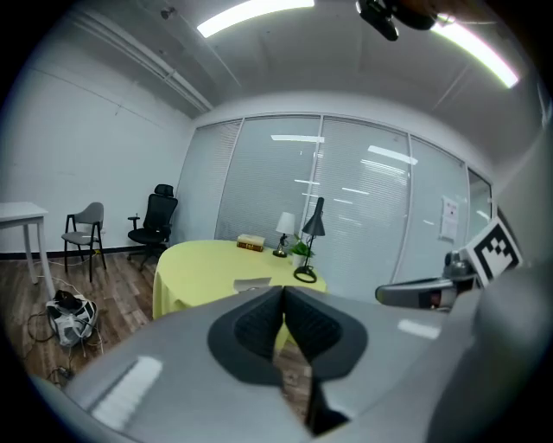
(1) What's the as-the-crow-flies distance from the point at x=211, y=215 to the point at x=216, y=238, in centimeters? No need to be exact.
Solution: 33 cm
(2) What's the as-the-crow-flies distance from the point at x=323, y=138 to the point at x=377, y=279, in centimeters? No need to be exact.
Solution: 162 cm
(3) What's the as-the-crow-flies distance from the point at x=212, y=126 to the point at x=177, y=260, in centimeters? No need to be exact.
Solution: 227 cm
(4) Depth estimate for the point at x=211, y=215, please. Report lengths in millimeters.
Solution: 1652 mm
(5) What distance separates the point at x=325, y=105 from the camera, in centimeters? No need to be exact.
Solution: 129 cm
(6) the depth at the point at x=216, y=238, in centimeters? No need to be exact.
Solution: 161 cm
